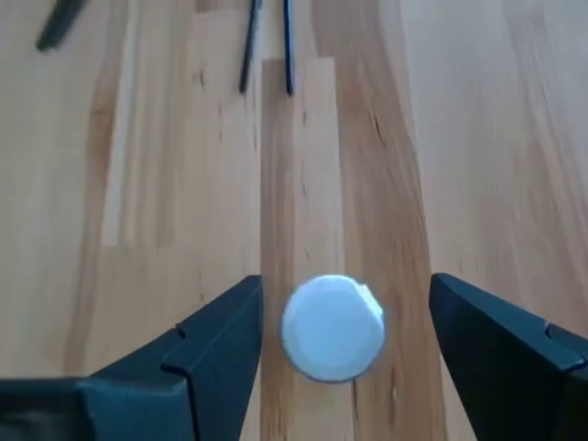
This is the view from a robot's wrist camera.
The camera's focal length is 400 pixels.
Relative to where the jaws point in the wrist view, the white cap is 0.5 centimetres down.
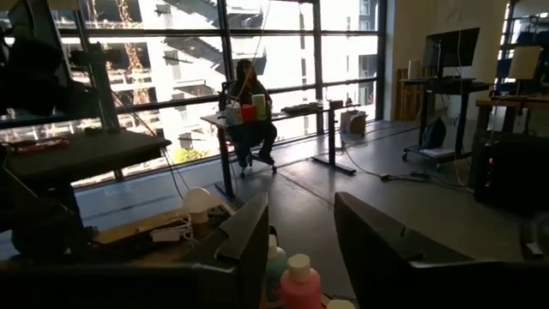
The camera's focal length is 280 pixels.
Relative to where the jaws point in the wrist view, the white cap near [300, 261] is 17.9 centimetres down.
